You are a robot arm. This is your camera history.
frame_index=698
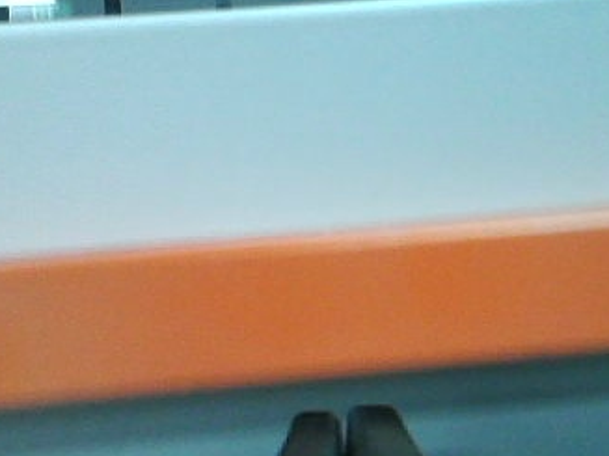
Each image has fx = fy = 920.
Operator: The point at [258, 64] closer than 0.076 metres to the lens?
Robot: no
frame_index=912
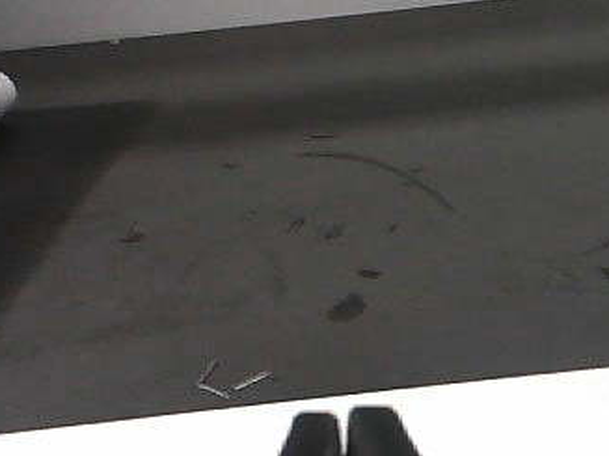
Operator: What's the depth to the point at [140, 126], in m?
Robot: about 0.762 metres
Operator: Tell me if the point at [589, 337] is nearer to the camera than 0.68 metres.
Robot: yes
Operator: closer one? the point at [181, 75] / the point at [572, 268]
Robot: the point at [572, 268]
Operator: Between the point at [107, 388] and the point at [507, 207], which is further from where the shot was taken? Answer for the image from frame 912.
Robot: the point at [507, 207]
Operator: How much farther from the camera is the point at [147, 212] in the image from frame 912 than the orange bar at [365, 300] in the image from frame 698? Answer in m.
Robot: 0.443 metres
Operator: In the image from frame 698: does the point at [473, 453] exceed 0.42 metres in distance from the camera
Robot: no
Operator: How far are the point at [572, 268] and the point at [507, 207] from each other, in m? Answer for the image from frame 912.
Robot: about 0.085 metres
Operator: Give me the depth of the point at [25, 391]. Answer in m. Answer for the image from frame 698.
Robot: about 0.157 metres
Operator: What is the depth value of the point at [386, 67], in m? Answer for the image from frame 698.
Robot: about 0.165 metres
